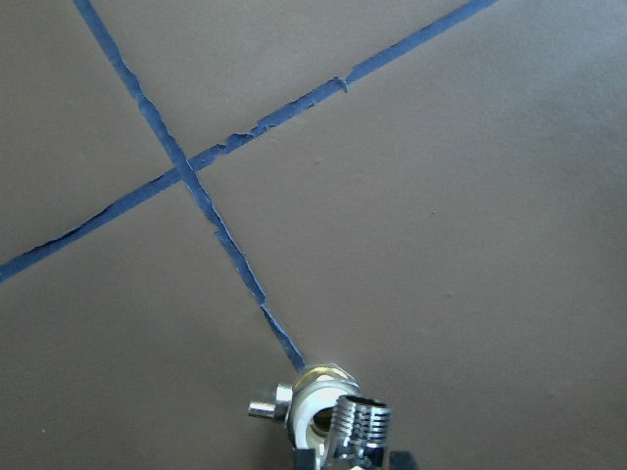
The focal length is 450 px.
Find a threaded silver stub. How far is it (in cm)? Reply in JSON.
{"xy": [358, 433], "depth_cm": 15.0}
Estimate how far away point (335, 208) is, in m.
0.310
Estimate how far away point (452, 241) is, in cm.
31.1
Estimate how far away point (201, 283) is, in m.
0.298
